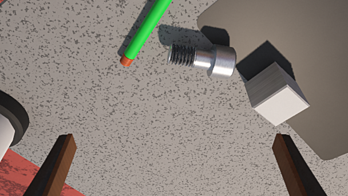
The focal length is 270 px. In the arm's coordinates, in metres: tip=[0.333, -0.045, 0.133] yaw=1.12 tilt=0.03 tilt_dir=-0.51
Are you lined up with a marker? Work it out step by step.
Marker: pixel (152, 17)
Where the gripper would land: (173, 17)
Gap right in the image ≈ -0.019 m
Gap up in the image ≈ 0.005 m
Image right, in the arm's axes = (cos(yaw), sin(yaw)) = (cos(1.12), sin(1.12)) = (0.436, 0.900)
Image up, in the arm's axes = (-sin(yaw), cos(yaw)) = (-0.900, 0.436)
Move = gap right × image right + gap up × image up = -0.019 × (0.436, 0.900) + 0.005 × (-0.900, 0.436) = (-0.013, -0.015) m
New position = tip + move = (0.333, -0.045) + (-0.013, -0.015) = (0.320, -0.060) m
Length of the move = √((-0.013)² + (-0.015)²) = 0.01985 m
Lined up (within 0.02 m)? 0.01985 < 0.02, so yes
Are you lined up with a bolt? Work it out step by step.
Bolt: pixel (205, 59)
Where the gripper would land: (173, 17)
Gap right in the image ≈ 0.028 m
Gap up in the image ≈ -0.029 m
Image right, in the arm's axes = (cos(yaw), sin(yaw)) = (cos(1.12), sin(1.12)) = (0.436, 0.900)
Image up, in the arm's axes = (-sin(yaw), cos(yaw)) = (-0.900, 0.436)
Move = gap right × image right + gap up × image up = 0.028 × (0.436, 0.900) + (-0.029) × (-0.900, 0.436) = (0.038, 0.013) m
New position = tip + move = (0.333, -0.045) + (0.038, 0.013) = (0.371, -0.032) m
Length of the move = √(0.038² + 0.013²) = 0.040 m
Lined up (within 0.02 m)? 0.040 ≥ 0.02, so no
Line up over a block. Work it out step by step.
Block: pixel (275, 94)
Where the gripper would land: (173, 17)
Gap right in the image ≈ 0.094 m
Gap up in the image ≈ -0.058 m
Image right, in the arm's axes = (cos(yaw), sin(yaw)) = (cos(1.12), sin(1.12)) = (0.436, 0.900)
Image up, in the arm's axes = (-sin(yaw), cos(yaw)) = (-0.900, 0.436)
Move = gap right × image right + gap up × image up = 0.094 × (0.436, 0.900) + (-0.058) × (-0.900, 0.436) = (0.093, 0.059) m
New position = tip + move = (0.333, -0.045) + (0.093, 0.059) = (0.426, 0.014) m
Length of the move = √(0.093² + 0.059²) = 0.110 m
Lined up before the move (within 0.02 m)? 0.110 ≥ 0.02, so no
